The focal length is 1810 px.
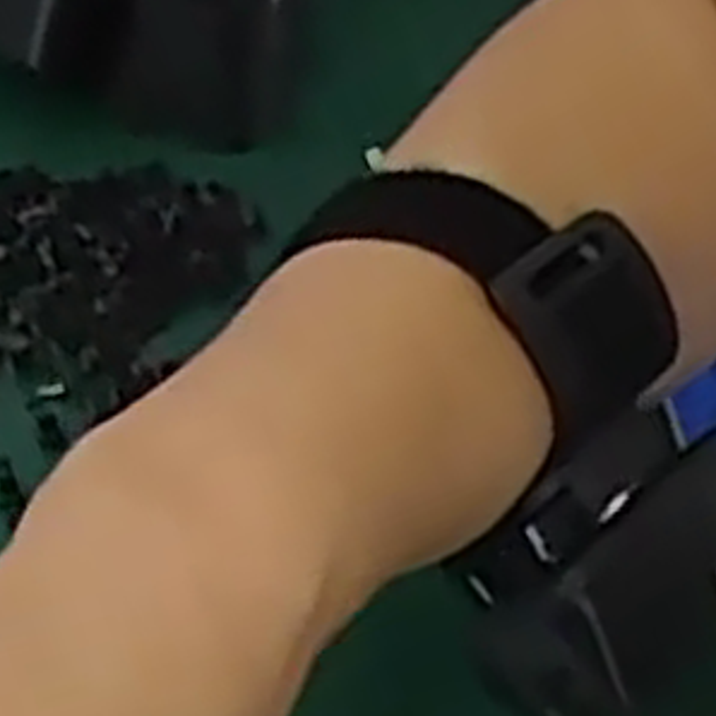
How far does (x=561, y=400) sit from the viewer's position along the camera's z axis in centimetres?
30.8

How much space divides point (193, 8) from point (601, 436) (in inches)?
8.18

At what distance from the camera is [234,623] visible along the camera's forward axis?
24.9cm

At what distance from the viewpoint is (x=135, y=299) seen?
1.425ft

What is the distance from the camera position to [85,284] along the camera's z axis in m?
0.43

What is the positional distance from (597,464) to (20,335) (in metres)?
0.16

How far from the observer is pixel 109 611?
245 mm

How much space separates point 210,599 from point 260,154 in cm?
24.2

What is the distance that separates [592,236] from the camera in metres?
0.32

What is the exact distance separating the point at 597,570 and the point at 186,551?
0.281 ft

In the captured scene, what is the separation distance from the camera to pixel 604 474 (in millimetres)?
320

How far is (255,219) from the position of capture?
0.46 m

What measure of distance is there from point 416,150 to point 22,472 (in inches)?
4.75

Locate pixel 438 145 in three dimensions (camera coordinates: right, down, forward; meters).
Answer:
(0.015, -0.041, 0.347)

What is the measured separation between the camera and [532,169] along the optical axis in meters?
0.34

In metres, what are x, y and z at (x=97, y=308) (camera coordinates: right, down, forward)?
(-0.062, -0.012, 0.431)

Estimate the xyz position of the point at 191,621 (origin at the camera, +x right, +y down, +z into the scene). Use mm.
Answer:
(-23, 36, 245)
